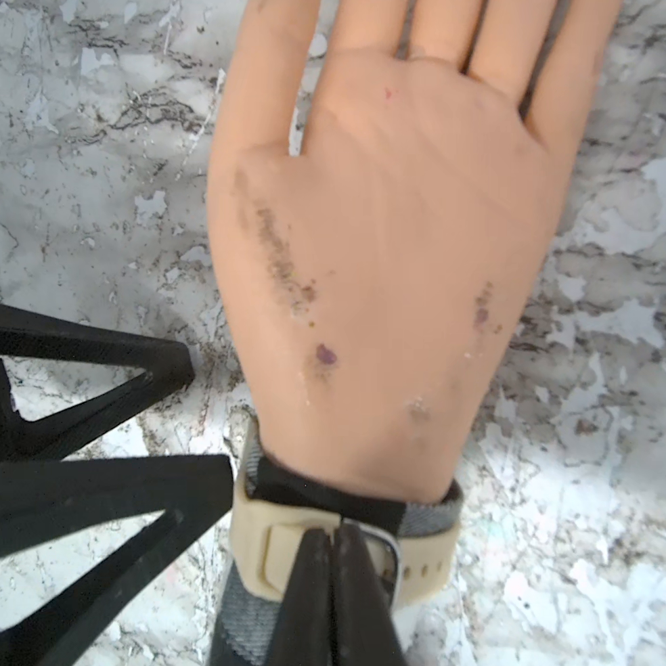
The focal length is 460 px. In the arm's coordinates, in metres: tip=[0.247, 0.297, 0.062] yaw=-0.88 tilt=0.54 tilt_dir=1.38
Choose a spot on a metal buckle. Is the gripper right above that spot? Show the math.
Metal buckle: pixel (390, 539)
Where the gripper would land: (383, 455)
Gap right in the image ≈ 0.013 m
Gap up in the image ≈ 0.001 m
Image right, in the arm's axes = (cos(yaw), sin(yaw)) = (cos(-0.88), sin(-0.88)) = (0.637, -0.771)
Image up, in the arm's axes = (-sin(yaw), cos(yaw)) = (0.771, 0.637)
Move = gap right × image right + gap up × image up = 0.013 × (0.637, -0.771) + 0.001 × (0.771, 0.637) = (0.009, -0.009) m
Target = tip + move = (0.247, 0.297) + (0.009, -0.009) = (0.256, 0.288) m
Length of the move = √(0.009² + (-0.009)²) = 0.013 m
Lined up (within 0.02 m)? 0.013 < 0.02, so yes
